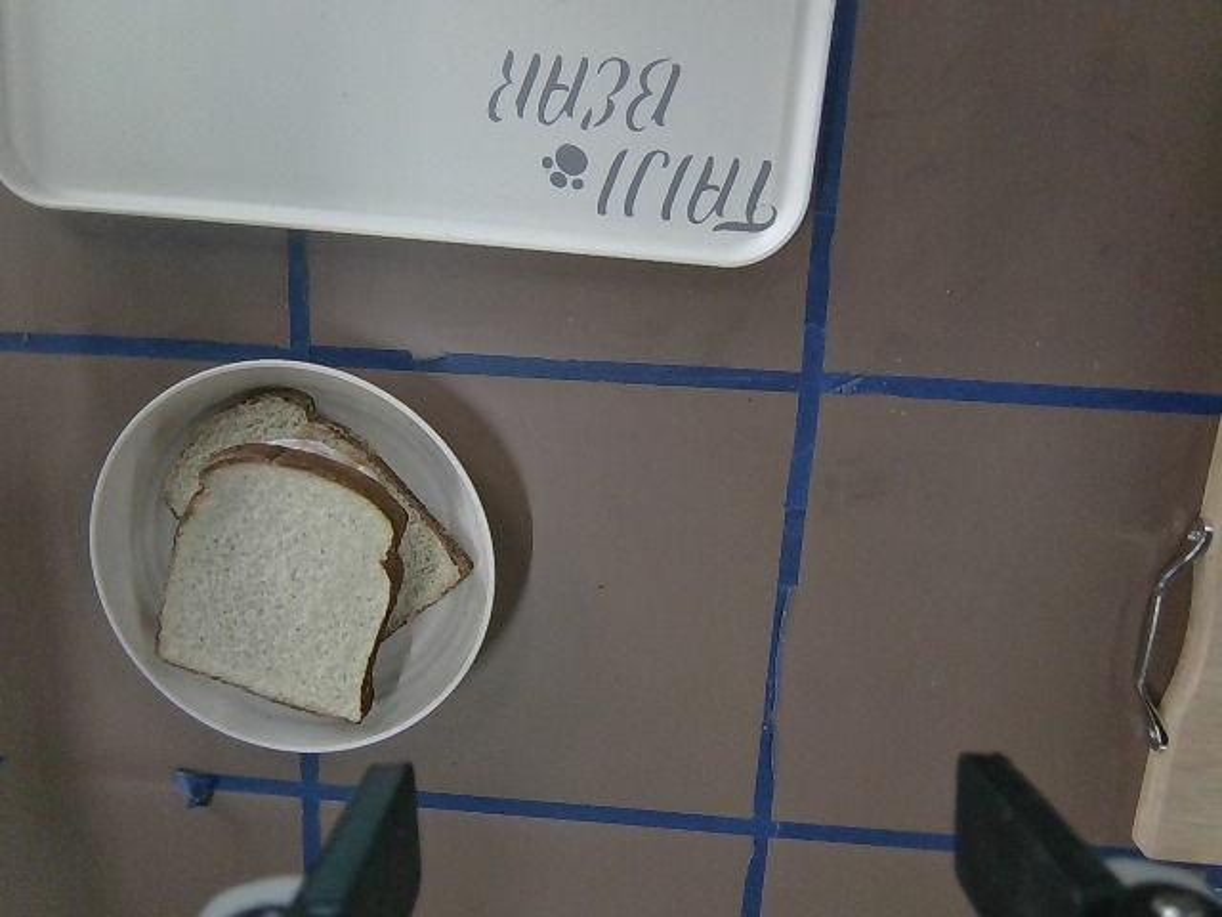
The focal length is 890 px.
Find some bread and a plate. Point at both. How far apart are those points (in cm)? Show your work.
Bread: at (287, 564), depth ≈ 41.8 cm
Plate: at (426, 658), depth ≈ 45.3 cm
Gap in the image plane ≈ 7.8 cm
Depth gap = 45.3 - 41.8 = 3.5 cm
Distance = sqrt(gap in the image plane^2 + depth gap^2) = sqrt(7.8^2 + 3.5^2) = 8.5 cm
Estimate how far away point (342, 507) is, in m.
0.402
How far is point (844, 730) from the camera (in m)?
0.457
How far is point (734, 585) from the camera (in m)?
0.444
